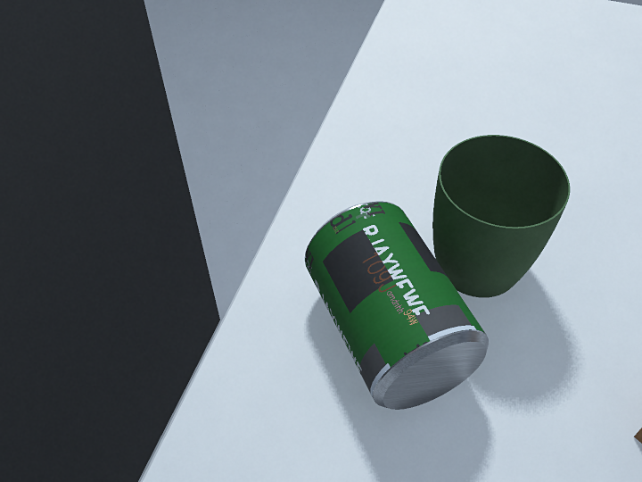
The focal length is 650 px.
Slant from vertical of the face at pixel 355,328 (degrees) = 26
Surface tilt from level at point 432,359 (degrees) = 90
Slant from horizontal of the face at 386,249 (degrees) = 0
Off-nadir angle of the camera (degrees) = 38
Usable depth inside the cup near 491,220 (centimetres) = 8.0
